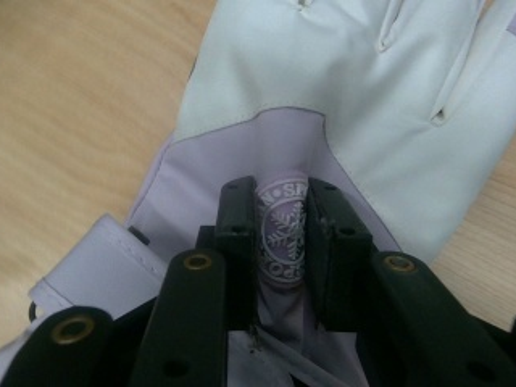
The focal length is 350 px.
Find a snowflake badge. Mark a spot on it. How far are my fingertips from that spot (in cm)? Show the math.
Where the fingertips would meet: pixel (270, 213), depth ≈ 11.2 cm
Snowflake badge: pixel (282, 195), depth ≈ 9.8 cm
Ahead = object depth − fingertip depth = 9.8 − 11.2 = -1.4 cm
Right of the fingertips ≈ 0.2 cm
Down from the fingertips ≈ -0.6 cm
Straight-line distance = √(ahead² + right² + down²) = √((-1.4)² + 0.2² + (-0.6)²) = 1.5 cm
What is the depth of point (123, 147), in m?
0.182
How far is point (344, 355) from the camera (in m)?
0.093
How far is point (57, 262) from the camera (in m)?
0.165
